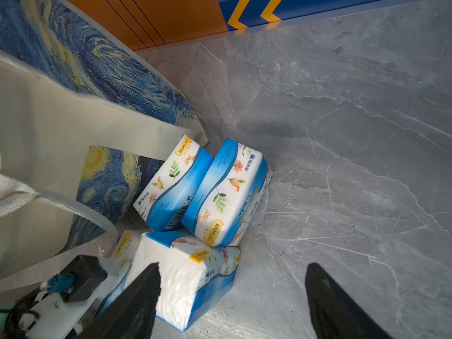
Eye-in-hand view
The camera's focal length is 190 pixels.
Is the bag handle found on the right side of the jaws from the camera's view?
no
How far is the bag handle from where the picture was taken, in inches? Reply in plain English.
In camera coordinates, the bag handle has a depth of 6.2 inches.
